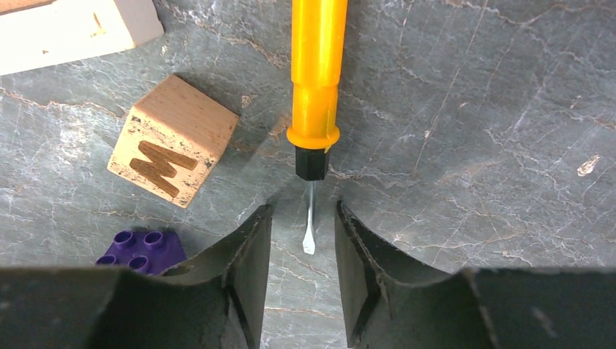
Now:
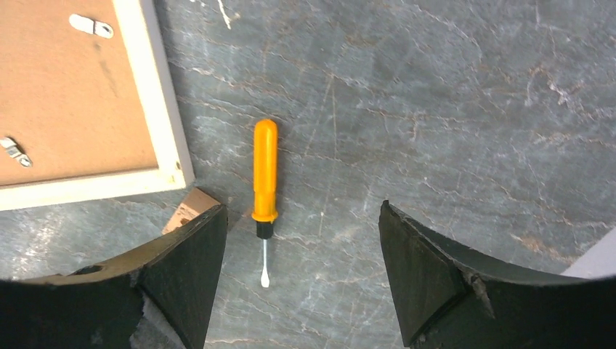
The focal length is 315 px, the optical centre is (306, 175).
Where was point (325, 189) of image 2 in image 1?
[445, 82]
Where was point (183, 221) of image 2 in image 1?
[145, 149]
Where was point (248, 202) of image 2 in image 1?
[280, 107]
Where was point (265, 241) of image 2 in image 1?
[313, 183]
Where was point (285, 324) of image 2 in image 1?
[336, 295]
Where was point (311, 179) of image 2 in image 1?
[418, 58]
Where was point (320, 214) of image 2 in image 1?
[423, 134]
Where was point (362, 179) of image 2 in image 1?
[533, 62]
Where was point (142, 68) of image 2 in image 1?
out of view
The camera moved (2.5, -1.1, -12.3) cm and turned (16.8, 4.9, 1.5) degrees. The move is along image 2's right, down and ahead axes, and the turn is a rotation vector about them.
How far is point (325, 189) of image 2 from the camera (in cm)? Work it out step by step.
Match in image 1: (445, 82)
Lens distortion: small
Corrected for the turn = (445, 82) rotated by (-16.8, -4.9, -1.5) degrees = (408, 175)
Disparity in x = 408 - 325 = 83 px
Pixels from centre = 408 - 306 = 102 px
Depth = (focal length * move right - pixels from centre * move ahead) / disparity = (315 * 2.5 - 102 * (-12.3)) / 83 = (787.5 - (-1254.6)) / 83 = 2042.1 / 83 = 24.6 cm
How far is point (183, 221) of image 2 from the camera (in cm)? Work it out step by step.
Match in image 1: (145, 149)
Lens distortion: small
Corrected for the turn = (145, 149) rotated by (-16.8, -4.9, -1.5) degrees = (106, 249)
Disparity in x = 106 - 183 = -77 px
Pixels from centre = 106 - 306 = -200 px
Depth = (focal length * move right - pixels from centre * move ahead) / disparity = (315 * 2.5 - (-200) * (-12.3)) / (-77) = (787.5 - 2460) / (-77) = -1672.5 / (-77) = 21.7 cm
